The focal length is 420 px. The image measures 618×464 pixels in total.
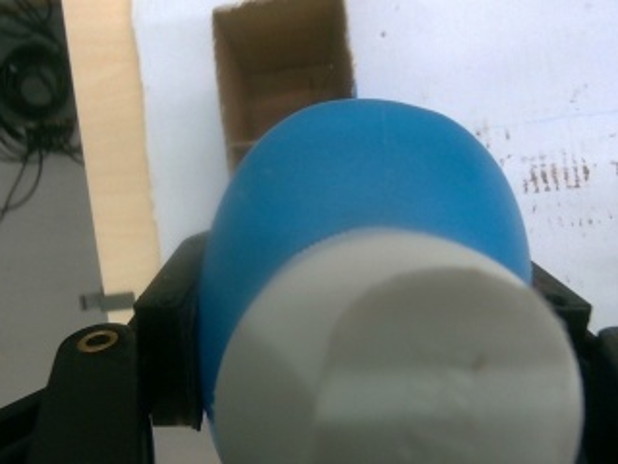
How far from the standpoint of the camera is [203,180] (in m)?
0.485

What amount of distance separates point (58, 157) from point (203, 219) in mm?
925

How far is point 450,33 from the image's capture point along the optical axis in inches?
18.00

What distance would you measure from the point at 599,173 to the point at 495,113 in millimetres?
132

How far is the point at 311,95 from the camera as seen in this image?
46.4 centimetres

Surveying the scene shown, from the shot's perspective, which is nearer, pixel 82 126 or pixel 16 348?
pixel 82 126

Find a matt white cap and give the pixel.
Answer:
(400, 358)

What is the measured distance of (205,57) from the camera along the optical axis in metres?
0.475

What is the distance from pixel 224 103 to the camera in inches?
12.38

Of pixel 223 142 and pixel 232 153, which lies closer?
pixel 232 153

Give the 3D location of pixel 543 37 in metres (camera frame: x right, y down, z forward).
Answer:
(0.253, -0.210, 0.455)

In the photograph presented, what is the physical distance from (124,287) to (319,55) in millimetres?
355

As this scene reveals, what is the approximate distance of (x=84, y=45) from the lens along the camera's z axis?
0.488 m

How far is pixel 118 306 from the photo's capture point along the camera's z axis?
0.510m

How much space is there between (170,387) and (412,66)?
0.455m

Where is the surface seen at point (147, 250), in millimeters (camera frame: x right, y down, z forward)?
(-196, 22, 502)

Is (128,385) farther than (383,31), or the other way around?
(383,31)

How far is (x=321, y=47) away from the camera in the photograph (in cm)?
41.2
